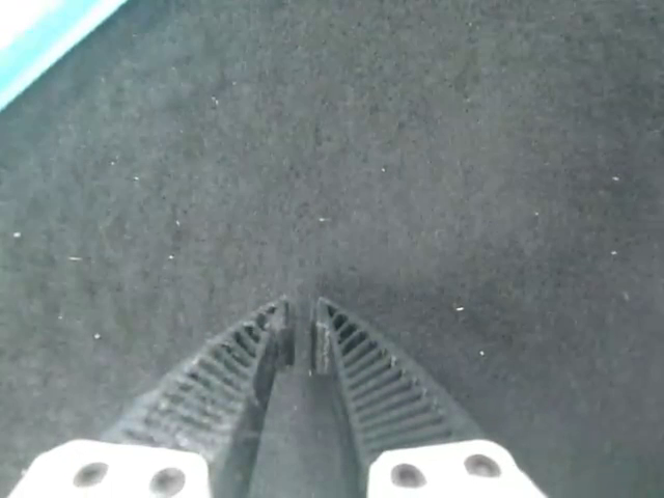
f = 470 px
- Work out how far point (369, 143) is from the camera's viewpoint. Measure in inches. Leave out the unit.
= 5.5
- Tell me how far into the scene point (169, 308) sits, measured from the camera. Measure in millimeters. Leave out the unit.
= 139
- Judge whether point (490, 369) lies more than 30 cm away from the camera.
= no
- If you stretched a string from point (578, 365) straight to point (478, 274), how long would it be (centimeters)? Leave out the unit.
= 3.8
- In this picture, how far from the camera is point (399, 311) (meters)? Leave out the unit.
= 0.138
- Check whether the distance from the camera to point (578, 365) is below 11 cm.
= no
